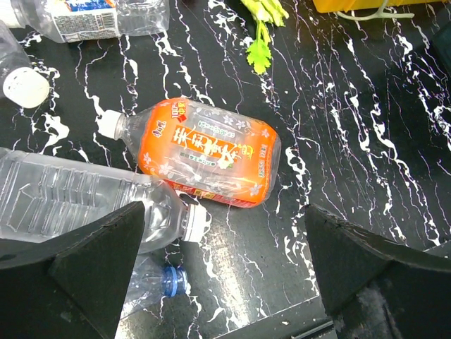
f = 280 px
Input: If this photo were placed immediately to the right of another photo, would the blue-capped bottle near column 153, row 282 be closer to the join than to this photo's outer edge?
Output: Yes.
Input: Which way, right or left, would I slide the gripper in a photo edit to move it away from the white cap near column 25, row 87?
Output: Right.
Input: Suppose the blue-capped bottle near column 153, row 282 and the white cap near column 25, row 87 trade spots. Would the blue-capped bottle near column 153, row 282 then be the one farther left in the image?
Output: Yes.
